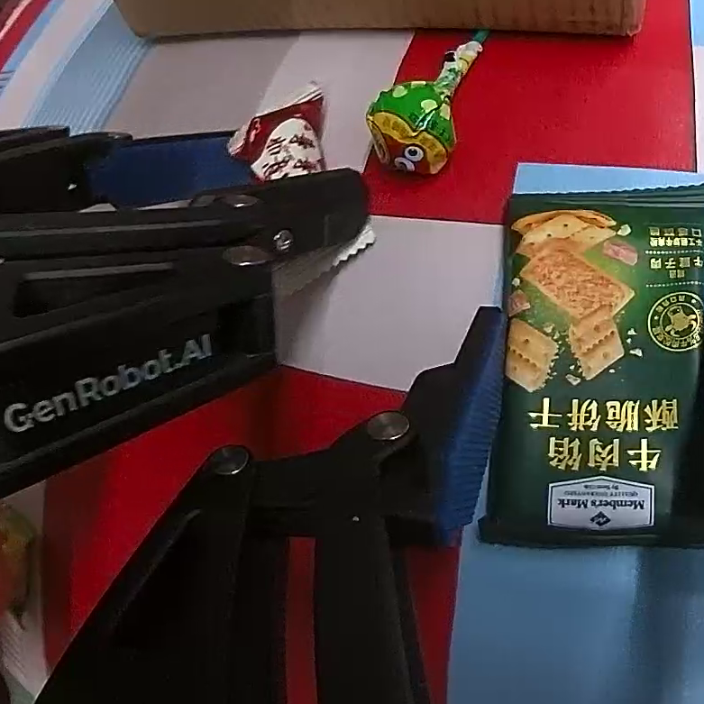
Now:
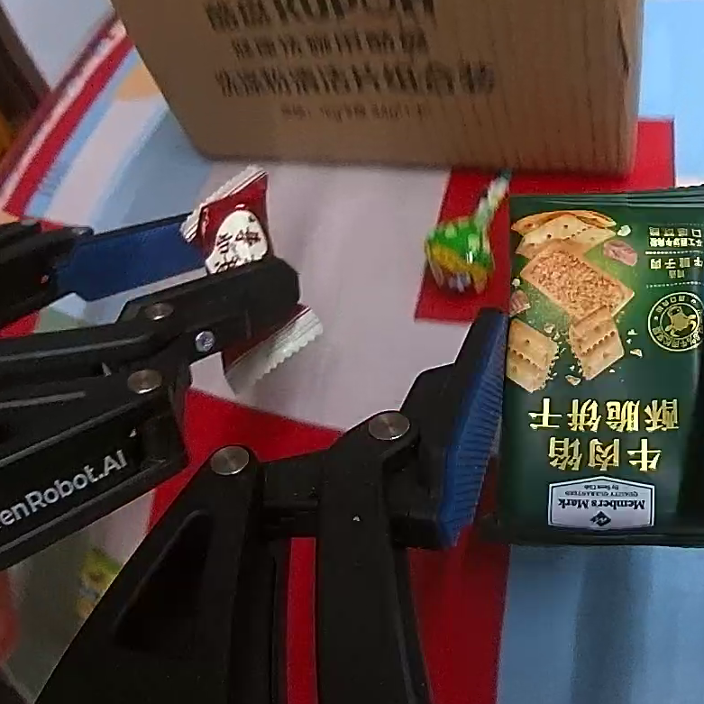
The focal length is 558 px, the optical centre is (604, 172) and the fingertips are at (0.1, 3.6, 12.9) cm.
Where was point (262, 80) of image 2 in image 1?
out of view
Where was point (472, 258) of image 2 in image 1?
[425, 126]
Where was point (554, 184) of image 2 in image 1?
[540, 48]
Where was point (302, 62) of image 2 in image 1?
out of view
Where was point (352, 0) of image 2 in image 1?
out of view
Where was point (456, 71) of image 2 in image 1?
out of view
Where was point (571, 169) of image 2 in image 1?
[561, 28]
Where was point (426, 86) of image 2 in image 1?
out of view
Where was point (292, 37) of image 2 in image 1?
out of view
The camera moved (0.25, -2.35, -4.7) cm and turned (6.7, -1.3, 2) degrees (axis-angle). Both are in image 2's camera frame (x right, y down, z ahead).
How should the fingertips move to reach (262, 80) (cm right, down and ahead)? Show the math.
Same point in image 1: out of view, so can't triangulate
Estimated depth ≈ 19.5 cm
Right of the camera ≈ -14.0 cm
Down from the camera ≈ -3.8 cm
From the fingertips = (right, down, depth) - fingertips = (-14.0, -3.8, 19.5) - (0.1, 3.6, 12.9) = (-14.1, -7.4, 6.6) cm
If I closed now, would that point be between the fingertips? no
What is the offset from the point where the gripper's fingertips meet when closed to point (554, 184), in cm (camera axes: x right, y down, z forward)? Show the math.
Same point in image 1: (540, 48)
Lens distortion: small
Corrected for the turn = (540, 48) rotated by (-6.7, 1.3, -2) degrees = (551, 117)
Parallax in y = 117 - 184 = -67 px
Pixels from centre = 117 - 172 = -55 px
Depth = (focal length × move down - pixels from centre × move ahead) / parallax = (558 × (-2.35) - (-55) × (-4.7)) / (-67) = (-1311.3 - 258.5) / (-67) = -1569.8 / (-67) = 23.4 cm
Right of the camera = (x - centre x) × depth / focal length = (554 - 604) × 23.4 / 558 = -2.1 cm
Down from the camera = (y - centre y) × depth / focal length = (184 - 172) × 23.4 / 558 = 0.5 cm
From the fingertips = (right, down, depth) - fingertips = (-2.1, 0.5, 23.4) - (0.1, 3.6, 12.9) = (-2.2, -3.1, 10.5) cm
If I closed now, would that point be between the fingertips? no
